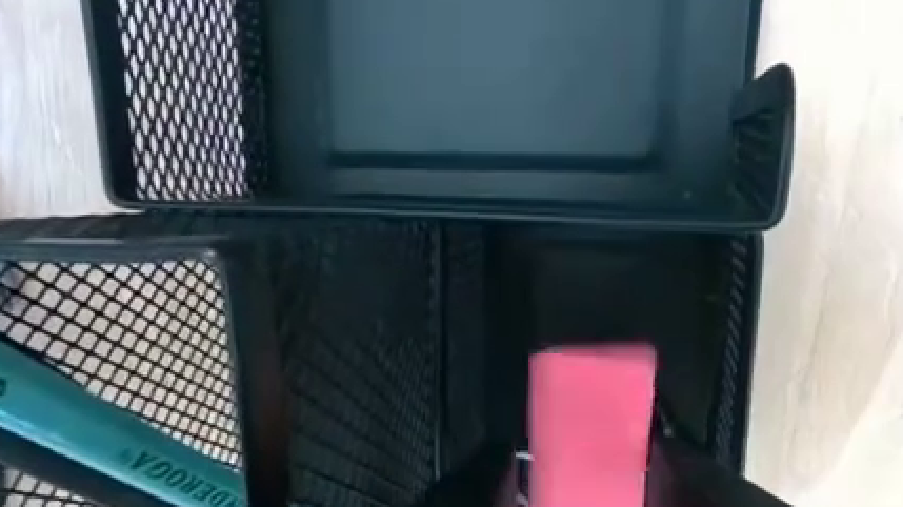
gripper to the green pencil at [32, 421] move?? left right up down fwd back
Give it in millimetres. No need to be exact. Use a full sentence.
Answer:
The hand-frame displacement from the fingertips to the green pencil at [32, 421] is 60 millimeters left, 23 millimeters up and 31 millimeters back.
gripper to the pink eraser at [590, 461] move?? left right up down fwd back
Give it in millimetres. No need to be exact. Use a full sentence.
Answer:
The hand-frame displacement from the fingertips to the pink eraser at [590, 461] is 3 millimeters right, 6 millimeters up and 8 millimeters back.
